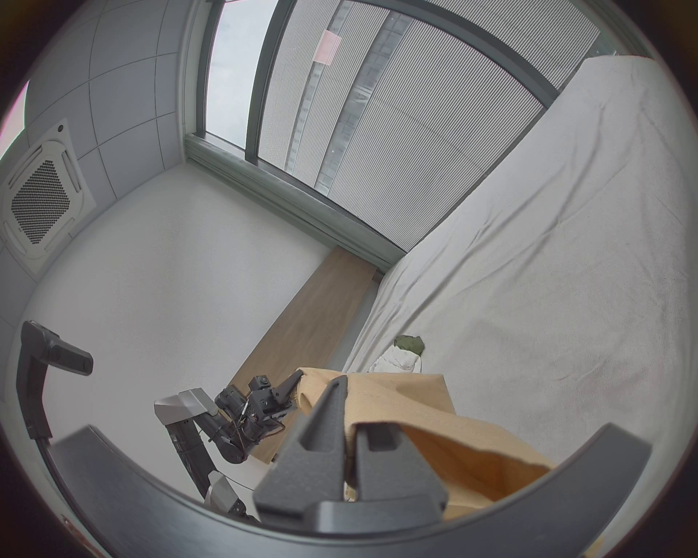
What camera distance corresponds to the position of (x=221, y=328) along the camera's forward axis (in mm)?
975

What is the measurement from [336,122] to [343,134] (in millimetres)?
92

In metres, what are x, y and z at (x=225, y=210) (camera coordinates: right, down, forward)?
(-1.064, -0.602, 1.407)

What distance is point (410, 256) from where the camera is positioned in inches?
47.47

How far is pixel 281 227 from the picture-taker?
5.042 ft

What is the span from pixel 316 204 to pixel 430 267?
0.958m

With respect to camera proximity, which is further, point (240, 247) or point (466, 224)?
point (240, 247)

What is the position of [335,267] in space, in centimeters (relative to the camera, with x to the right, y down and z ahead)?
(-9.3, -8.9, 142.8)

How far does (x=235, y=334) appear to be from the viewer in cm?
99.2

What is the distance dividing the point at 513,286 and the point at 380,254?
3.680ft

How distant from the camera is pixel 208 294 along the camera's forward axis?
1.038m

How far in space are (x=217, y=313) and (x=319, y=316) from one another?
2.101ft

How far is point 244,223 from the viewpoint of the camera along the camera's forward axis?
141.2 centimetres

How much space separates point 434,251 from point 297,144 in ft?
4.149

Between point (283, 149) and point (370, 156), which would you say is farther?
point (283, 149)

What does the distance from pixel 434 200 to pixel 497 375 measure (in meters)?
1.118

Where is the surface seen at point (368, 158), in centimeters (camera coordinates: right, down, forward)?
(13.7, -79.5, 110.3)

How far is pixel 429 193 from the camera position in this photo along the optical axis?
107.8 cm

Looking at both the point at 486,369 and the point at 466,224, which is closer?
the point at 486,369

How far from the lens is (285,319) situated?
1098 millimetres

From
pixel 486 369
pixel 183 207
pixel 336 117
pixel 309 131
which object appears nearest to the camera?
pixel 486 369

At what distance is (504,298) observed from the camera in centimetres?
33.7

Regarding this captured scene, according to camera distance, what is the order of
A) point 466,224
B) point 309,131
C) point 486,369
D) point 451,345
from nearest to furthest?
point 486,369, point 451,345, point 466,224, point 309,131
